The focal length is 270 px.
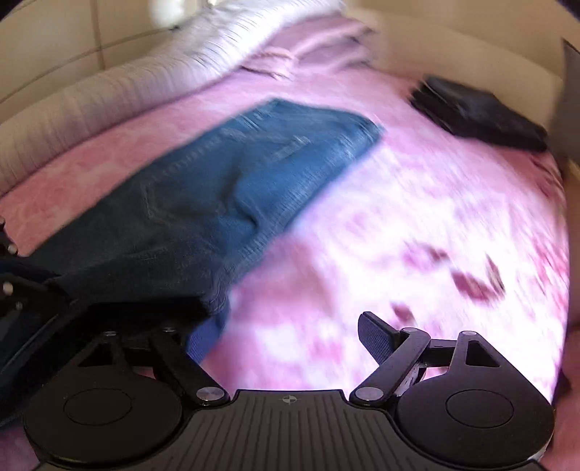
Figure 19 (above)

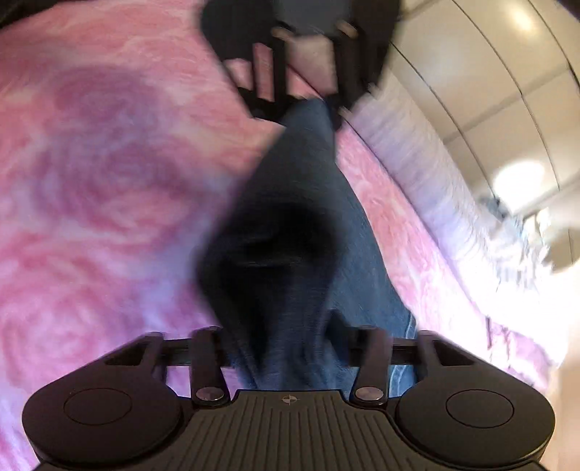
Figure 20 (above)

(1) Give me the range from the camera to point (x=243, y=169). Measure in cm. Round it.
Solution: 22
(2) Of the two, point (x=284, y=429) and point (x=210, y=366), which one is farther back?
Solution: point (x=210, y=366)
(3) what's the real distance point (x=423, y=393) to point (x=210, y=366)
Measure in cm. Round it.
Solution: 6
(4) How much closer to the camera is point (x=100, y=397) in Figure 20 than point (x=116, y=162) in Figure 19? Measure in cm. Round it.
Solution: 24
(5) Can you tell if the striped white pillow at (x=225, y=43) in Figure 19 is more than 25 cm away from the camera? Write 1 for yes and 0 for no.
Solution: 1
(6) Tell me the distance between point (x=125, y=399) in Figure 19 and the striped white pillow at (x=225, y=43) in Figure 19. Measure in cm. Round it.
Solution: 74
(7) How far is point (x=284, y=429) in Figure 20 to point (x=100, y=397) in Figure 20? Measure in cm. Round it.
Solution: 4
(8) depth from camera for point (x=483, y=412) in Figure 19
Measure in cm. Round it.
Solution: 4
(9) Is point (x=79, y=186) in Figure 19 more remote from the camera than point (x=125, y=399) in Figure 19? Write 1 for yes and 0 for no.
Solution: 1
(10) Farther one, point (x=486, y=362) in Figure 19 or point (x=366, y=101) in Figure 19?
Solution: point (x=366, y=101) in Figure 19
